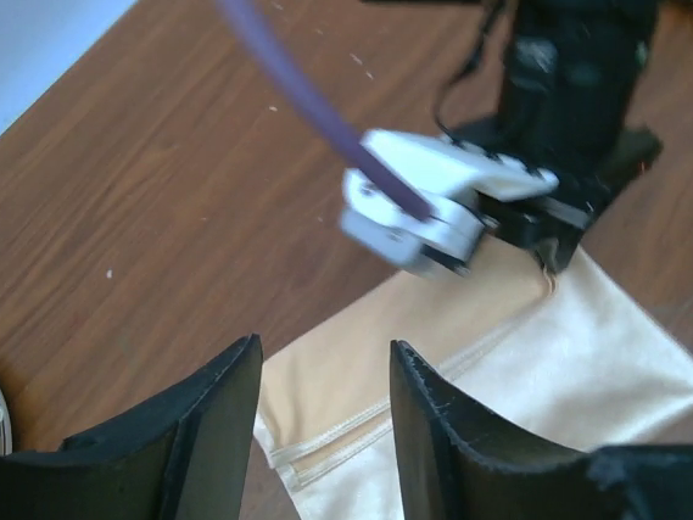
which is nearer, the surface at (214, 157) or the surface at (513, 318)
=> the surface at (513, 318)
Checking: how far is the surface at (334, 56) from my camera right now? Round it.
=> 42 centimetres
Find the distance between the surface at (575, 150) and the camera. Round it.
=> 20 centimetres
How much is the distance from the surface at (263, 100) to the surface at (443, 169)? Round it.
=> 29 centimetres
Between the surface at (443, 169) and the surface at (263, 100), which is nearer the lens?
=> the surface at (443, 169)
